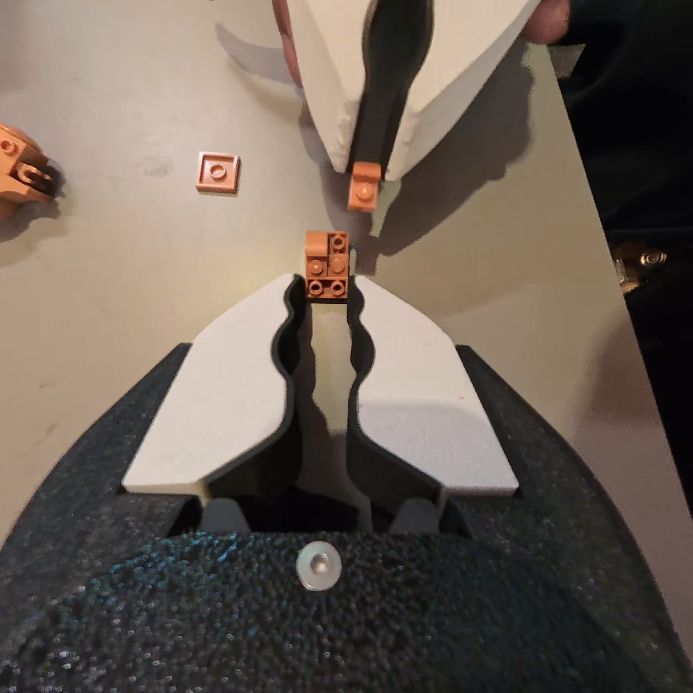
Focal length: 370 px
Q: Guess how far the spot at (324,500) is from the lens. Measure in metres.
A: 0.137 metres.
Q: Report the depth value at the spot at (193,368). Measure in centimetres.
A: 8.5 centimetres.
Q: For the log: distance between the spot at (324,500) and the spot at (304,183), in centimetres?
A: 12.3 centimetres.
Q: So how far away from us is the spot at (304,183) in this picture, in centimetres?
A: 14.8 centimetres.
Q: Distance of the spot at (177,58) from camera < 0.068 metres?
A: Nope.
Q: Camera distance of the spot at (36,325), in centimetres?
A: 13.2 centimetres.
